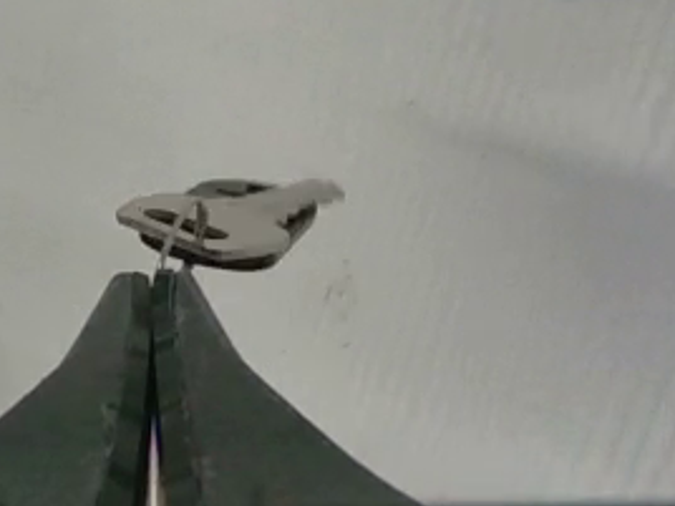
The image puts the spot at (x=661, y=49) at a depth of 28.0 centimeters.
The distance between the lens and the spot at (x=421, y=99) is 30.6 centimeters.
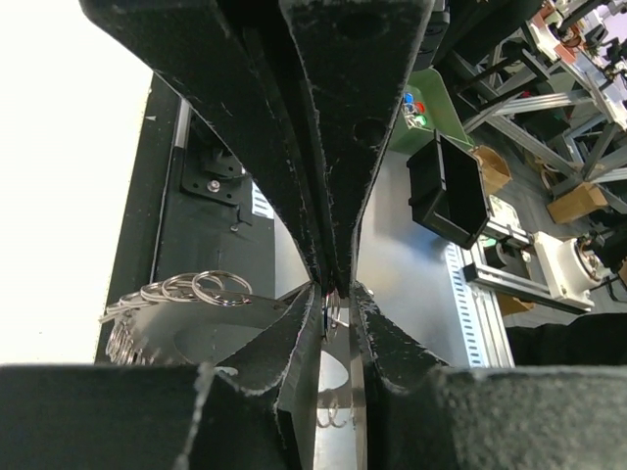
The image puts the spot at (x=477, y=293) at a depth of 71.2 centimeters.
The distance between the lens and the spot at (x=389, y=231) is 64.7 centimeters.
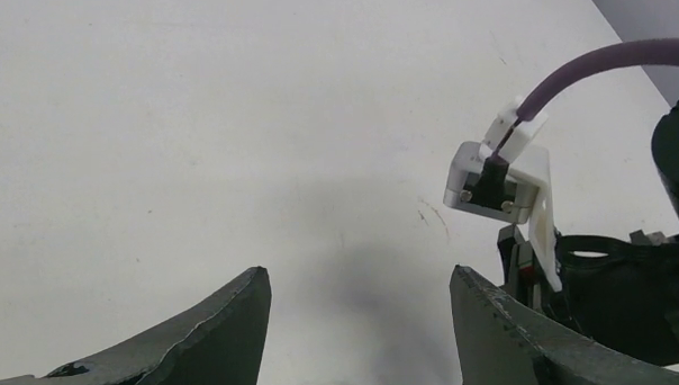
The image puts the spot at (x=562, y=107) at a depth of 57.1 centimeters.
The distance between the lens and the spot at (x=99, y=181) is 32.8 centimeters.
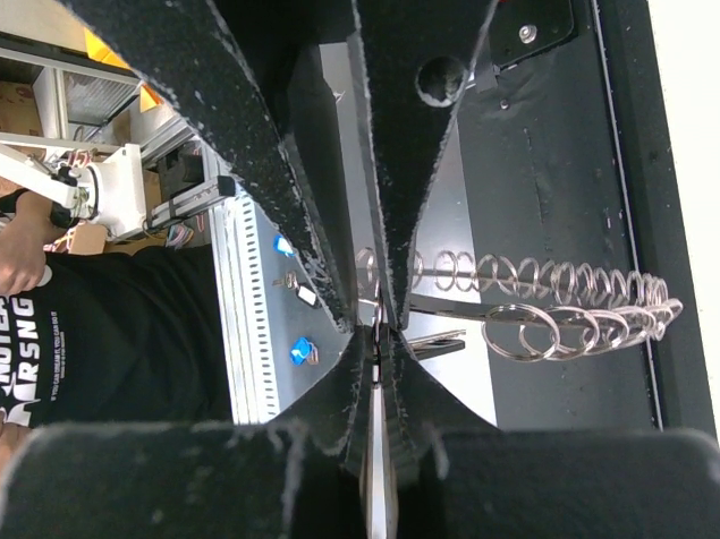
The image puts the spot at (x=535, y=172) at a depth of 39.4 centimeters.
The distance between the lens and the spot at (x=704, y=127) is 30.9 centimeters.
